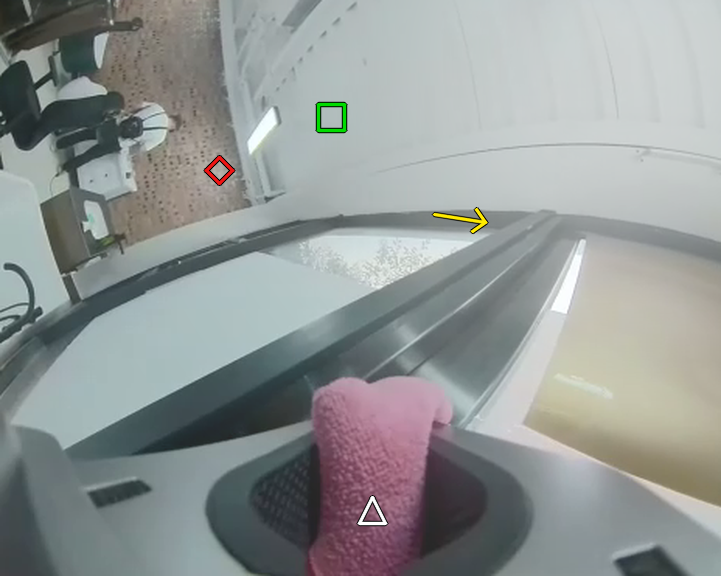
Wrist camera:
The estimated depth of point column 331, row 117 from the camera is 1.9m.
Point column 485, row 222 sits 1.0m from the camera.
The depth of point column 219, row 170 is 3.0m.
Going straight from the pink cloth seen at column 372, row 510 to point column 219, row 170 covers 4.1m.
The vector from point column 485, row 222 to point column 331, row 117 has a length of 1.7m.
